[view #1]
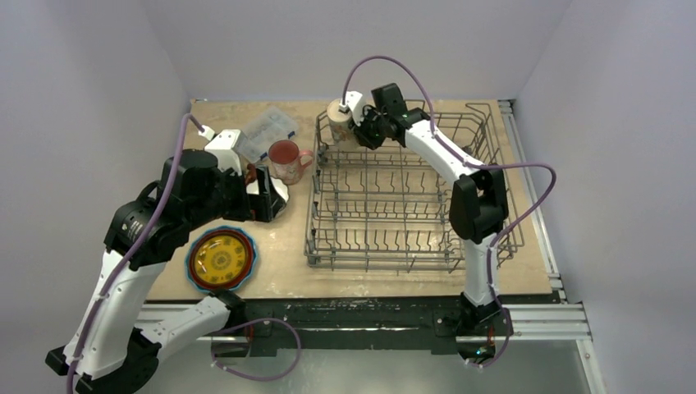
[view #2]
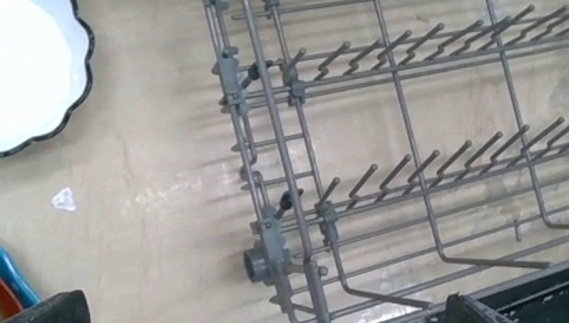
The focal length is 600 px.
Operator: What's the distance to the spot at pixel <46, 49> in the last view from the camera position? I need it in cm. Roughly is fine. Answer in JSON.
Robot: {"estimate_cm": 44}
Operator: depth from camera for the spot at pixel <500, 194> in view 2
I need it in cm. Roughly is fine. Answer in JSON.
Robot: {"estimate_cm": 55}
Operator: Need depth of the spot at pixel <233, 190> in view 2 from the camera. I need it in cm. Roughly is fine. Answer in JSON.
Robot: {"estimate_cm": 48}
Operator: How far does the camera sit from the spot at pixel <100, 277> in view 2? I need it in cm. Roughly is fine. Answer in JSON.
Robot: {"estimate_cm": 44}
